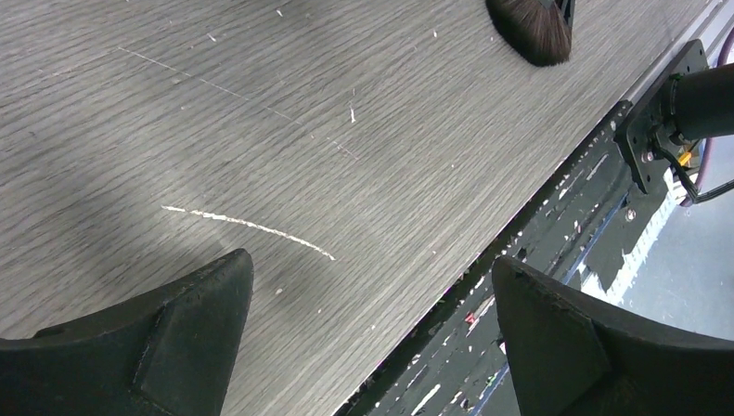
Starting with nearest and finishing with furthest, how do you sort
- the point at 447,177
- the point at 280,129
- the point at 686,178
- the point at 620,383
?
the point at 620,383 < the point at 280,129 < the point at 447,177 < the point at 686,178

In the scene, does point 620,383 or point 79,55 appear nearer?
point 620,383

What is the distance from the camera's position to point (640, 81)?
366 mm

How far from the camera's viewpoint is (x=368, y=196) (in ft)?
0.685

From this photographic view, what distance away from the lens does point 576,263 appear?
0.990ft

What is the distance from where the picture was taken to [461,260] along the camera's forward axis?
9.56 inches

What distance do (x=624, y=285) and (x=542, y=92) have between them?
0.607ft

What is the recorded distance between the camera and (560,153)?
297 millimetres

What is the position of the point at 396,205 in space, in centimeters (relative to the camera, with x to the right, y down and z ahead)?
(1.6, -0.1, 21.8)

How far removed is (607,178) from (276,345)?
297 millimetres

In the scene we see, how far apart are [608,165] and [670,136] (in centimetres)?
9.4

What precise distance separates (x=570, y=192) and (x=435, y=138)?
5.45 inches

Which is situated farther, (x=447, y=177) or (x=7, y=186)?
(x=447, y=177)

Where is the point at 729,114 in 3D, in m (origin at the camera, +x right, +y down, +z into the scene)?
(0.310, -0.080, 0.332)

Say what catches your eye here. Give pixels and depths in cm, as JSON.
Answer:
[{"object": "grey wood-grain table", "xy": [262, 127], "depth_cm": 18.0}]

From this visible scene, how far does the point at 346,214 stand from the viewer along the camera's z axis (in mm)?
202

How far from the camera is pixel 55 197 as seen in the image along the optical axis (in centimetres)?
14.2

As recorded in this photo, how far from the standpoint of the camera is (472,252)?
247 millimetres
